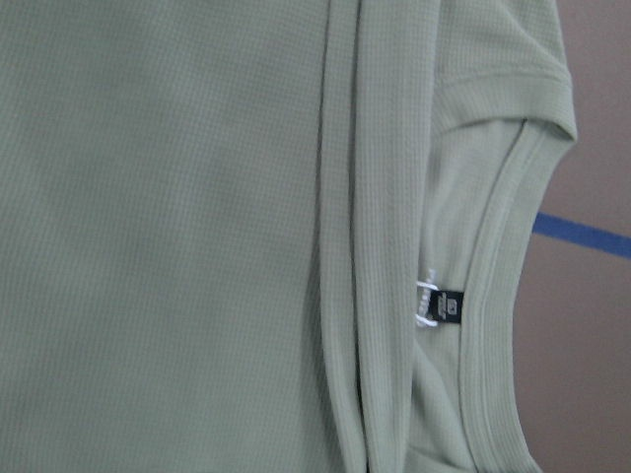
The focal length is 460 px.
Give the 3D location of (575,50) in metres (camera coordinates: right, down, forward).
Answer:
(0.122, -0.087, 0.214)

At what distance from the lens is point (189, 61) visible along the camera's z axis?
0.181m

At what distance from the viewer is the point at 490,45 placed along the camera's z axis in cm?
20.5

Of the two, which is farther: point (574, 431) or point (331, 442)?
point (574, 431)

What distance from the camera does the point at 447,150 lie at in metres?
0.202

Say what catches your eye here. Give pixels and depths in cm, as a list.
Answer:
- dark tag (444,308): 20.0 cm

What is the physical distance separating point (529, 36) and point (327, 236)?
129 mm

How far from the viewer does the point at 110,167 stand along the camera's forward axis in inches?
6.96

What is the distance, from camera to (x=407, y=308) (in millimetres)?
191

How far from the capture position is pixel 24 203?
171 mm

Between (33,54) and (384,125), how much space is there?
0.452 ft

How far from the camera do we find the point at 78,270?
0.576 ft

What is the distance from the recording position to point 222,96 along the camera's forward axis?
0.183 m

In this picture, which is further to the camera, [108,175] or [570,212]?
[570,212]

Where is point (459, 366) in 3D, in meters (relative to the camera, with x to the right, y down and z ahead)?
(0.063, 0.058, 0.201)

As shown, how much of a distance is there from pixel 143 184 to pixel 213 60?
0.057m

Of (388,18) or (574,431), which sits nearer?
(388,18)

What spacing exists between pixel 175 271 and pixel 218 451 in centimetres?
7.4
